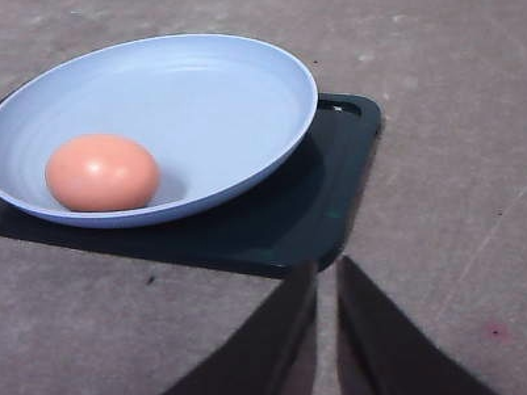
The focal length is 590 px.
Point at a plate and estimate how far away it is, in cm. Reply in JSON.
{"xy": [221, 106], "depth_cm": 39.9}
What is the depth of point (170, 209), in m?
0.283
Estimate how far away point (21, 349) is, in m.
0.254
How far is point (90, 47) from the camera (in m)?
0.513
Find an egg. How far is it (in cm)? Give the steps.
Location: (97, 172)
Endpoints: (45, 172), (159, 172)
Size in pixels = 159 - 45 = 114 px
True size ≈ 5.6 cm
Distance from the camera = focal length × true size / size in pixels = 590 × 5.6 / 114 = 29.0 cm
